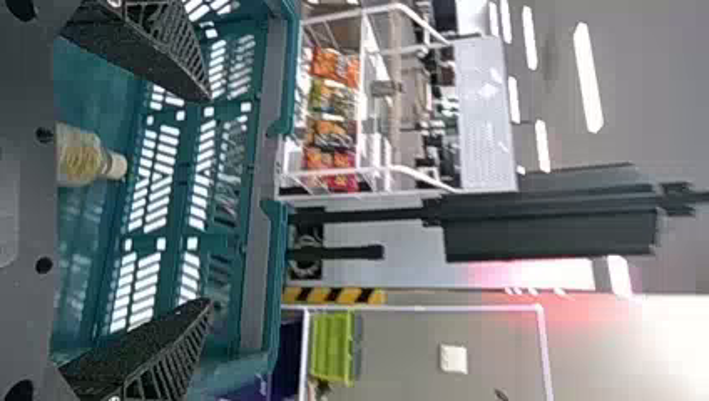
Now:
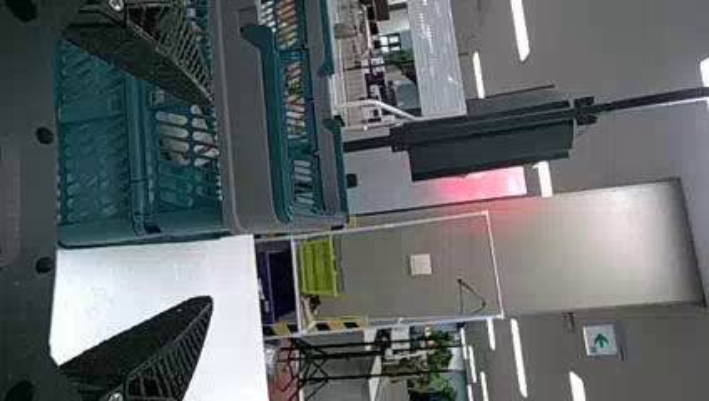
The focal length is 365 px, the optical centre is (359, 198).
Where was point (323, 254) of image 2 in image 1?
[339, 332]
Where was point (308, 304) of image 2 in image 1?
[314, 390]
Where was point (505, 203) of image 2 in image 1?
[567, 297]
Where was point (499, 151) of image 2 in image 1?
[556, 238]
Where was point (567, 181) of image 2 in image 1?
[647, 274]
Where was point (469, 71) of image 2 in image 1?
[531, 140]
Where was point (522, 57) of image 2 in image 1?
[592, 129]
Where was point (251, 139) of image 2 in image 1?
out of view
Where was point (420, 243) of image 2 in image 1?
[455, 333]
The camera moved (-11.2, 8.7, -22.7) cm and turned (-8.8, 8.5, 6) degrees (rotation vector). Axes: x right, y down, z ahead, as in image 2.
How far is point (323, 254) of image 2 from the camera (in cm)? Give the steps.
In image 1: (339, 332)
Lens distortion: small
Corrected for the turn = (339, 332) rotated by (8.8, -8.5, -6) degrees = (297, 277)
Disparity in x = 297 - 323 = -26 px
Pixels from centre = 297 - 359 = -62 px
Depth = (focal length × move right - pixels from centre × move ahead) / disparity = (365 × (-11.2) - (-62) × (-22.7)) / (-26) = (-4088 - 1407.4) / (-26) = -5495.4 / (-26) = 211.4 cm
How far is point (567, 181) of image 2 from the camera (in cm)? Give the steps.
In image 1: (647, 274)
Lens distortion: small
Corrected for the turn = (647, 274) rotated by (8.8, -8.5, -6) degrees = (568, 188)
Disparity in y = 188 - 181 = 7 px, too small to triangulate
Estimated depth ≈ 361.7 cm
